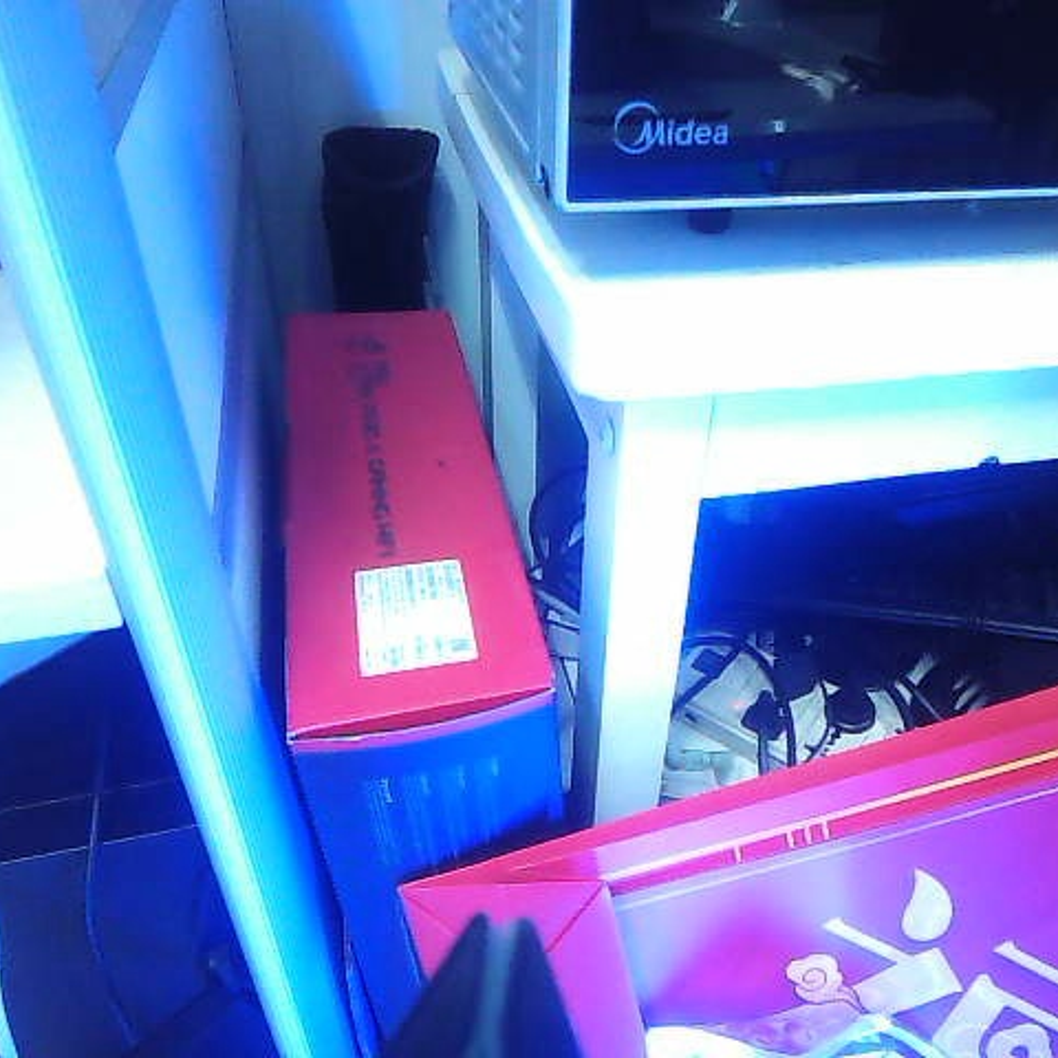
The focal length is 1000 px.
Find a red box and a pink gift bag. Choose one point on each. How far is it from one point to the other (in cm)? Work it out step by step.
Red box: pixel (404, 598), depth ≈ 45.3 cm
Pink gift bag: pixel (935, 880), depth ≈ 47.4 cm
Gap in the image plane ≈ 28.1 cm
Depth gap = 47.4 − 45.3 = 2.1 cm
Straight-line distance = √(gap in the image plane² + depth gap²) = √(28.1² + 2.1²) = 28.2 cm
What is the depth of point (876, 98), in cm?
35.5
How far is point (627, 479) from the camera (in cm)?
40.5
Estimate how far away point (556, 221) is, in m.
0.40
